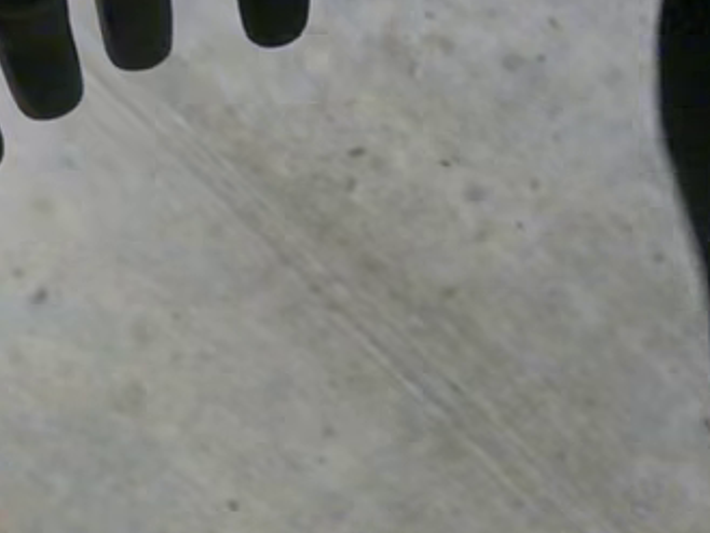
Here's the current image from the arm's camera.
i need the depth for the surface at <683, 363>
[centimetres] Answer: 52.8
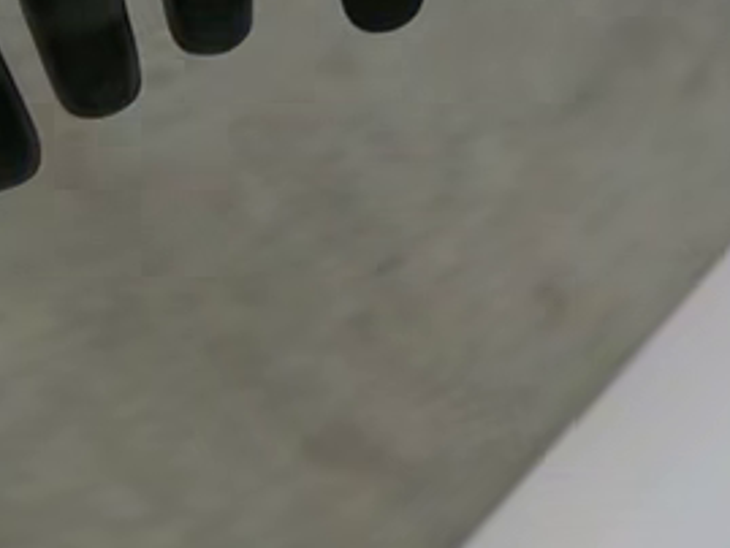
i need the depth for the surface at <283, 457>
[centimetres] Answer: 66.9
